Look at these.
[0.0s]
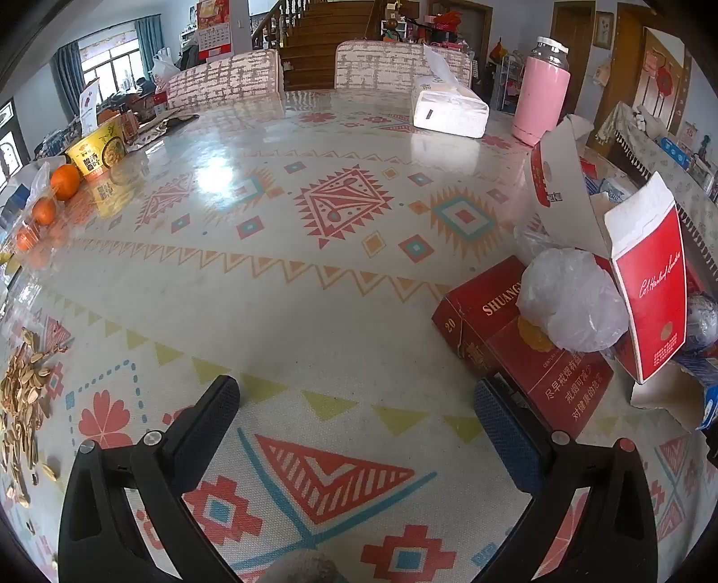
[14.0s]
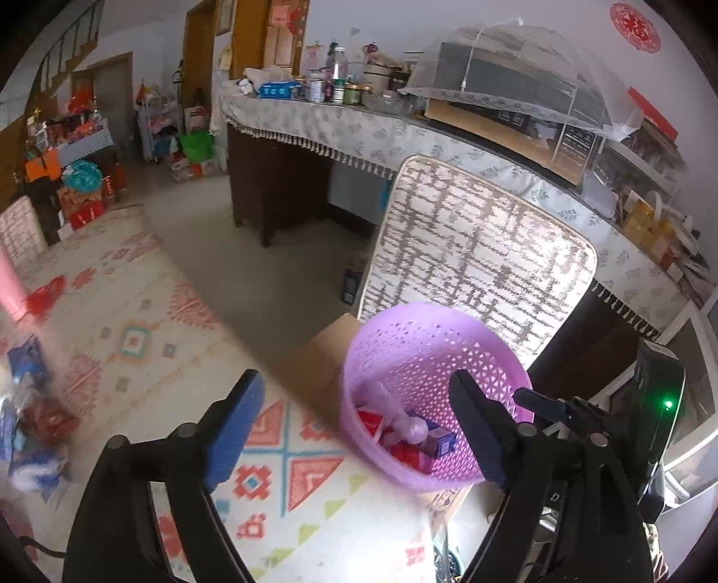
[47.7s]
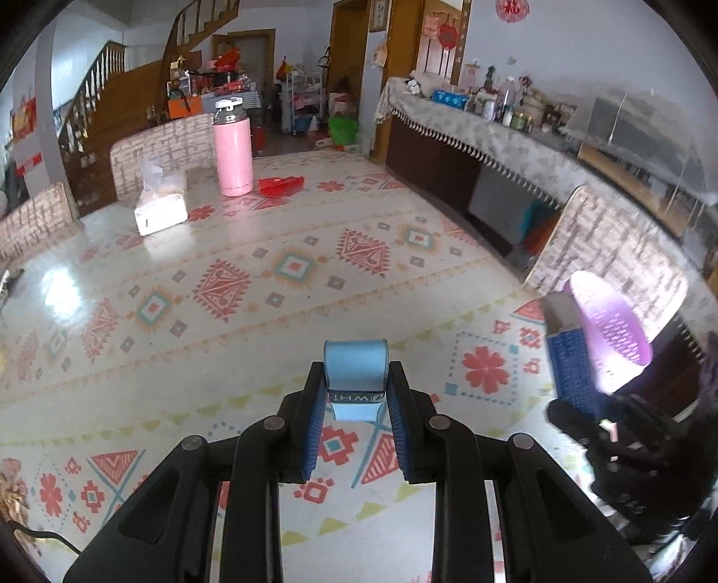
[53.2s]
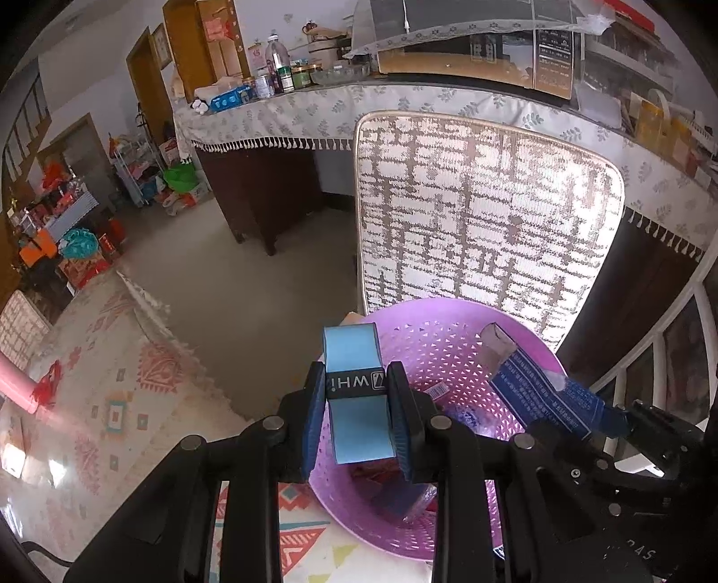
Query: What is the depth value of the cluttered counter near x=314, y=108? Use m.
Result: around 0.685 m
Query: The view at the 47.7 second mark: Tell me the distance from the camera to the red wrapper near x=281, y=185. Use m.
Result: around 0.458 m
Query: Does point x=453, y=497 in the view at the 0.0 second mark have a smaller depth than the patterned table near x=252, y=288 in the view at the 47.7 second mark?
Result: yes
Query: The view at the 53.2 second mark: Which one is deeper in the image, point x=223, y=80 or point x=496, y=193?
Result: point x=223, y=80
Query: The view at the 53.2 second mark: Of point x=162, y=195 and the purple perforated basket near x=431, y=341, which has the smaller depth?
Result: the purple perforated basket near x=431, y=341
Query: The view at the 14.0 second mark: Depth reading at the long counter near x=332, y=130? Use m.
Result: around 0.861 m
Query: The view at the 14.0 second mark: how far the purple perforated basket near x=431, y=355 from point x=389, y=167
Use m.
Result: around 0.666 m
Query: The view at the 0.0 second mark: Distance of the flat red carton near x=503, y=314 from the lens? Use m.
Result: around 0.109 m
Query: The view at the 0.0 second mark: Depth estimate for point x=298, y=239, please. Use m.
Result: around 0.172 m
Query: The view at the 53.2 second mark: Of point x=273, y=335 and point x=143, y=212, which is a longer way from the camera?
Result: point x=143, y=212
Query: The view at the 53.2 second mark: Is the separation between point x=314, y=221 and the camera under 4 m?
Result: yes
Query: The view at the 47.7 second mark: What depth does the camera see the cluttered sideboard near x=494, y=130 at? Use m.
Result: around 0.919 m
